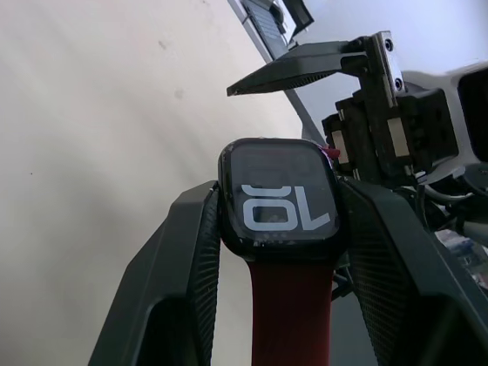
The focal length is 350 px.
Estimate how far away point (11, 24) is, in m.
0.18
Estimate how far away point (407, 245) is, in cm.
6.4
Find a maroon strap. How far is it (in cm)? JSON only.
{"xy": [291, 294], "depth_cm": 8.5}
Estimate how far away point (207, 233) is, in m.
0.08
